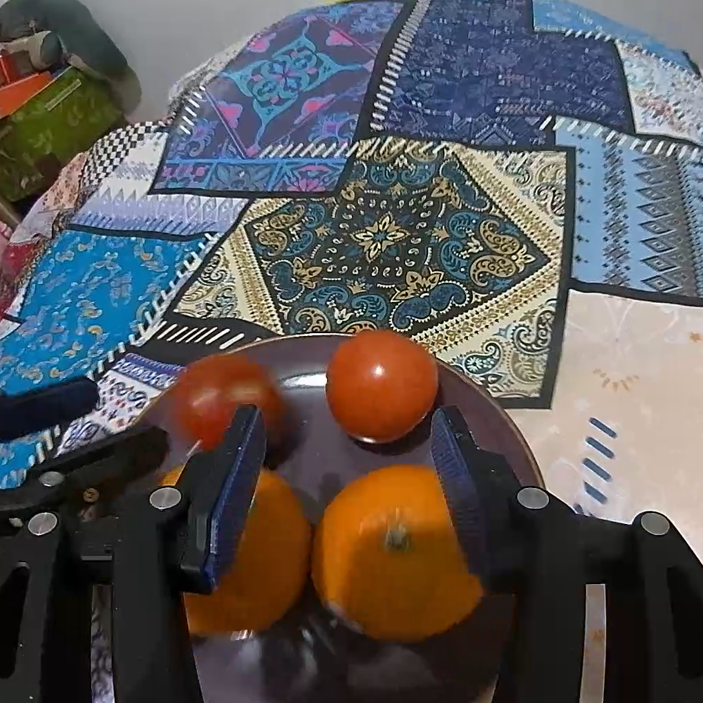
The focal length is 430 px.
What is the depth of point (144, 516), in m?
0.069
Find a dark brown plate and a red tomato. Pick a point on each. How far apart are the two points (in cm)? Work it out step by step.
Dark brown plate: pixel (313, 671), depth: about 12.1 cm
Red tomato: pixel (382, 378), depth: about 15.8 cm
Gap in the image plane: about 11.5 cm
Depth gap = 15.8 - 12.1 = 3.7 cm
Total distance = sqrt(gap in the image plane^2 + depth gap^2) = sqrt(11.5^2 + 3.7^2) = 12.1 cm
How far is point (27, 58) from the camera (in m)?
0.933
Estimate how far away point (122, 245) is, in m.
0.356
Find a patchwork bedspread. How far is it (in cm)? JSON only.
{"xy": [513, 181], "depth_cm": 25.5}
